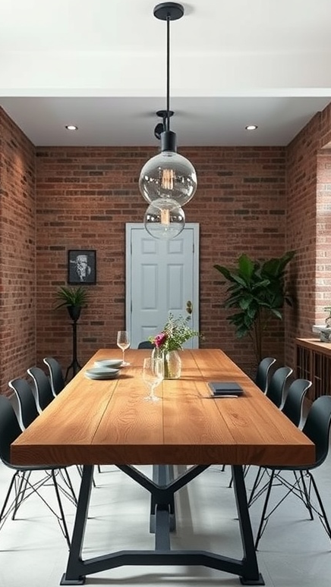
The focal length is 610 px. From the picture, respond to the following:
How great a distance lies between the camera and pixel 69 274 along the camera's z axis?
329 inches

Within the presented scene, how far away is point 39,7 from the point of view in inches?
148

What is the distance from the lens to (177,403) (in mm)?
2822

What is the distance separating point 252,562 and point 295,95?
336cm

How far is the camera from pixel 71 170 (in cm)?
832

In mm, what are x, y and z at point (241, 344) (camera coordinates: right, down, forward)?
(1054, 710, 8400)

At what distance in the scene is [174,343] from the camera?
3587 mm

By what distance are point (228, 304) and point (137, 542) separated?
5.17m

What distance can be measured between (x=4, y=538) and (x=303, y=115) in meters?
5.44

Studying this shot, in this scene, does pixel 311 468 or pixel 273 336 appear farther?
pixel 273 336

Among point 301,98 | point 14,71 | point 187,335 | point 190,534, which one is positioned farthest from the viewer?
point 301,98

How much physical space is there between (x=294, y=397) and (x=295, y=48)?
2.52 m

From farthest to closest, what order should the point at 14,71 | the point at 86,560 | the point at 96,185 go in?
the point at 96,185 > the point at 14,71 > the point at 86,560

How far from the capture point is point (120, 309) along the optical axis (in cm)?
839

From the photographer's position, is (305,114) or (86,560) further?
(305,114)

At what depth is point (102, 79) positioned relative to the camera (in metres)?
4.46

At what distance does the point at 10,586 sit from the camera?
256 cm

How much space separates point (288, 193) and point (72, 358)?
3.69 meters

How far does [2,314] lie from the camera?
651 cm

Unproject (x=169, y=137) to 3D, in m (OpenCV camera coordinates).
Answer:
(0.03, -0.96, 3.80)

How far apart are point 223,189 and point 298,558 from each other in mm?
6116

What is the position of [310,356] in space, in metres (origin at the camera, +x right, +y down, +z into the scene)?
(1.45, 0.63, 6.08)

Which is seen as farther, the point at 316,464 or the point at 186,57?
the point at 186,57
